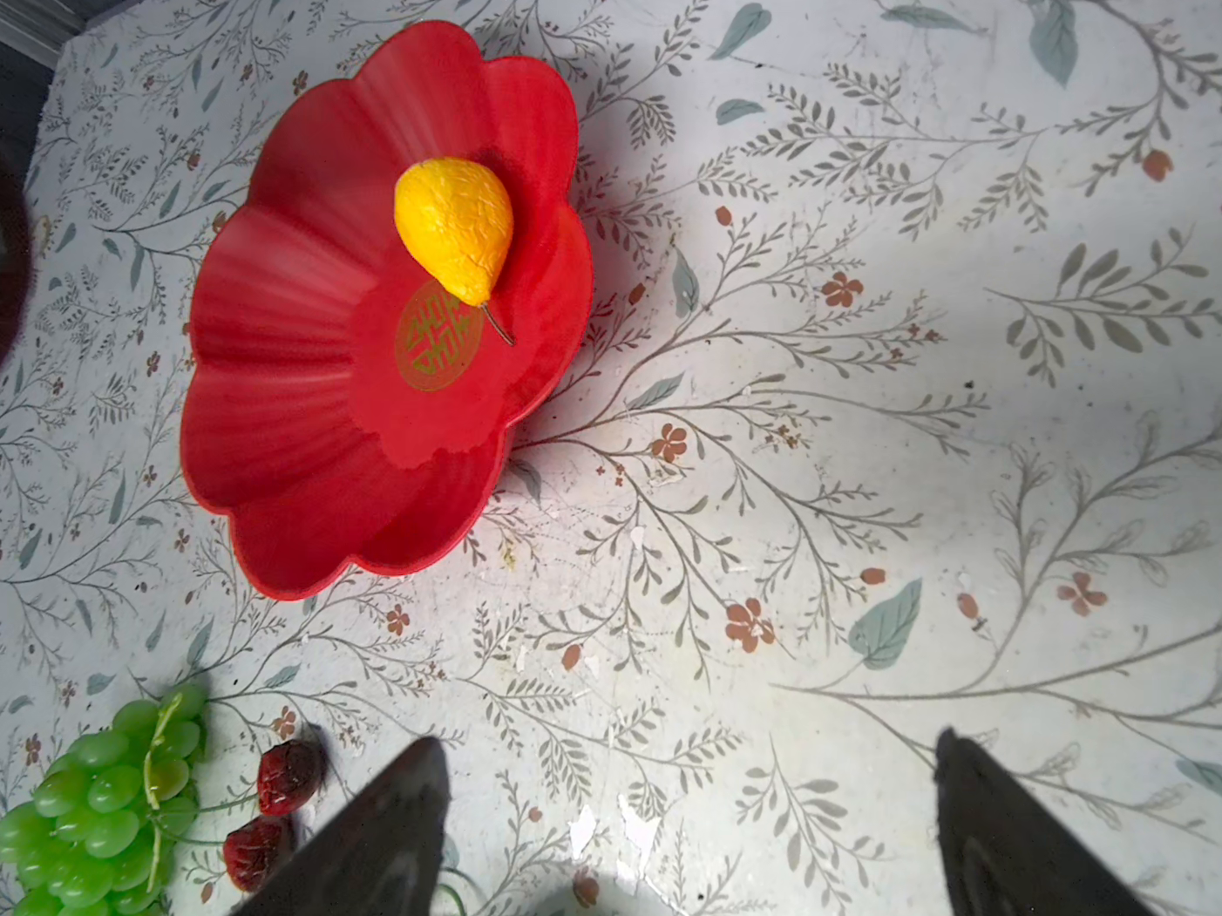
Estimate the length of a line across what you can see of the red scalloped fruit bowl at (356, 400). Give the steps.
True span ≈ 24.4 cm
Edges: (246, 573), (522, 58)
Apparent span = √((522 − 246)² + (573 − 58)²) = 584 px
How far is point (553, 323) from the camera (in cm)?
26.4
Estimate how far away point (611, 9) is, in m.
0.305
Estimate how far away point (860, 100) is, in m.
0.242
